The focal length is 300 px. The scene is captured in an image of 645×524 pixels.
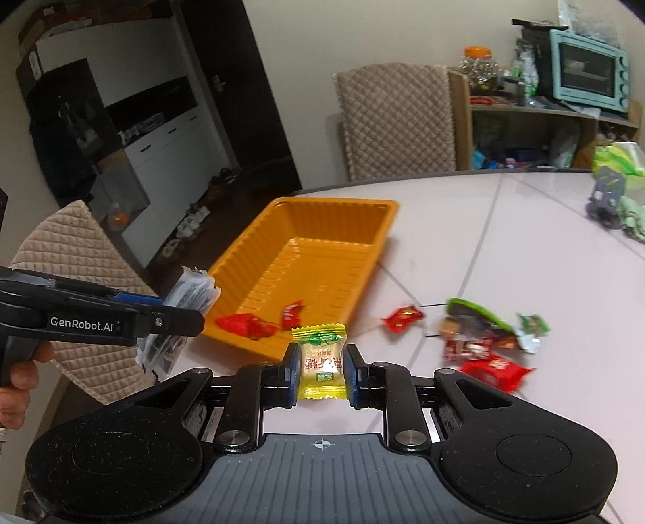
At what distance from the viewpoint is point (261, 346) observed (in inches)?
11.03

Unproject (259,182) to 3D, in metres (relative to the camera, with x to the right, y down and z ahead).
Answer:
(-0.589, -0.890, 2.650)

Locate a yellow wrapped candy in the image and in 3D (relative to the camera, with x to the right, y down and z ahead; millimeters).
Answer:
[321, 361], at (-1, 39, 137)

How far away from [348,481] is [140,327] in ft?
0.491

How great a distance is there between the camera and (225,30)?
1.999 meters

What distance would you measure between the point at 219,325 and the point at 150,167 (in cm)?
221.9

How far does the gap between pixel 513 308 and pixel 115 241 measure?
220.4 centimetres

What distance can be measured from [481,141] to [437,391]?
1.427 metres

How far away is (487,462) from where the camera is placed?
4.5cm

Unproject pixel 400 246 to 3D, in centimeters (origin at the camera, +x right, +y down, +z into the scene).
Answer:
(11.6, -4.8, 44.1)

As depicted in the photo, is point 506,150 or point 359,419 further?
point 506,150

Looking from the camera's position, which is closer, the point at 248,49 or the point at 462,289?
the point at 462,289

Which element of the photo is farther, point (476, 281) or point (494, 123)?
point (494, 123)

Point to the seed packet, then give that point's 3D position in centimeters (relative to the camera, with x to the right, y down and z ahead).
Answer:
(188, 289), at (-9.8, 0.8, 20.4)

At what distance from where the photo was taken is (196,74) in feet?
7.582

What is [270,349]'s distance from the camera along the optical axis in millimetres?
276

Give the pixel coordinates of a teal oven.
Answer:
[589, 77]

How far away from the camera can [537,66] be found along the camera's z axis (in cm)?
73.4

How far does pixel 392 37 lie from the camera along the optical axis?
922 mm

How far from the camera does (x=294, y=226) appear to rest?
0.502m
